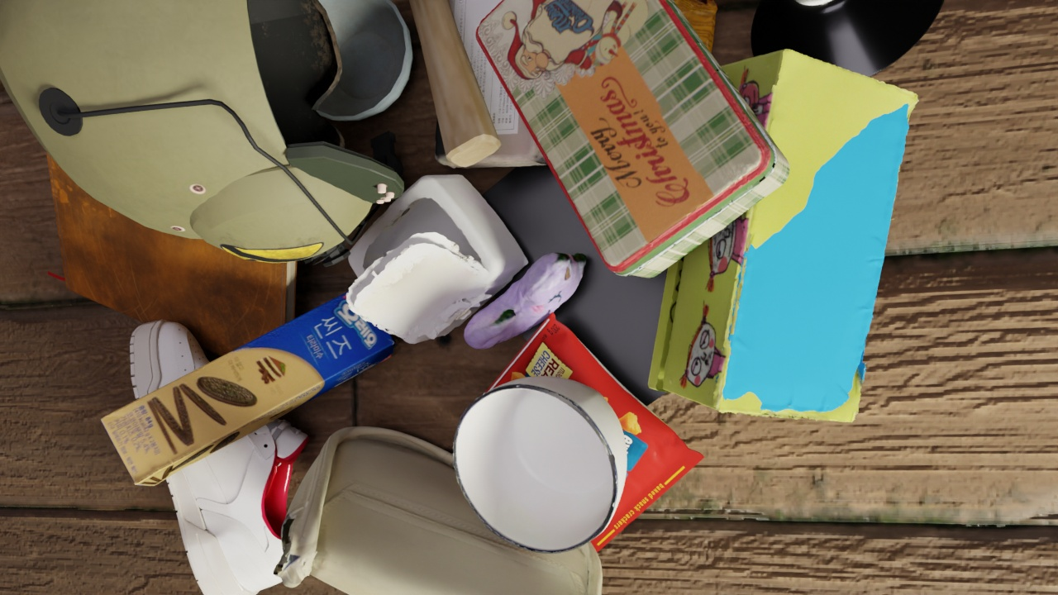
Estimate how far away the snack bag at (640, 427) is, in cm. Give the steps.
Edges: (509, 362), (652, 504)
Actual size ≈ 14.9 cm
Apparent size = sqrt((652 - 509)^2 + (504 - 362)^2) = 202 px
Focal length ≈ 760 px
Depth = focal length * actual size / apparent size = 760 * 14.9 / 202 = 56.1 cm
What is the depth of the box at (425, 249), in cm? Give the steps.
Edges: (363, 319), (489, 205)
Actual size ≈ 12.2 cm
Apparent size = sqrt((489 - 363)^2 + (319 - 205)^2) = 170 px
Depth = focal length * actual size / apparent size = 760 * 12.2 / 170 = 54.5 cm
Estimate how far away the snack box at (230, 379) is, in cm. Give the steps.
Edges: (121, 461), (373, 325)
Actual size ≈ 21.6 cm
Apparent size = sqrt((373 - 121)^2 + (461 - 325)^2) = 286 px
Depth = focal length * actual size / apparent size = 760 * 21.6 / 286 = 57.4 cm
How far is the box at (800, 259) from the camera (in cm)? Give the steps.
Edges: (812, 57), (744, 414)
Actual size ≈ 23.7 cm
Apparent size = sqrt((812 - 744)^2 + (414 - 57)^2) = 363 px
Depth = focal length * actual size / apparent size = 760 * 23.7 / 363 = 49.6 cm
